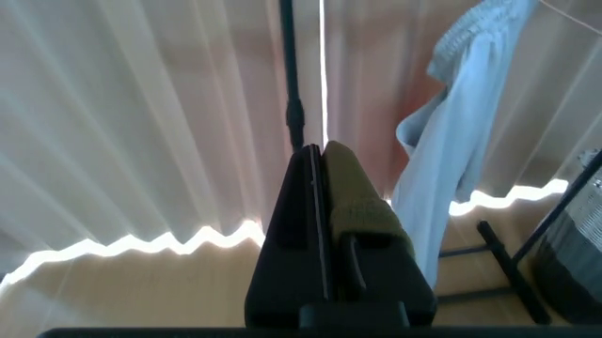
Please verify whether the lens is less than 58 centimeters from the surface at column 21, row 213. No.
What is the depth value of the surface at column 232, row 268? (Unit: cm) 121 centimeters.
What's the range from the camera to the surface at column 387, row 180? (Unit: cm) 112 centimeters.
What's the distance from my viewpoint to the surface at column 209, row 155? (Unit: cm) 99 centimeters.
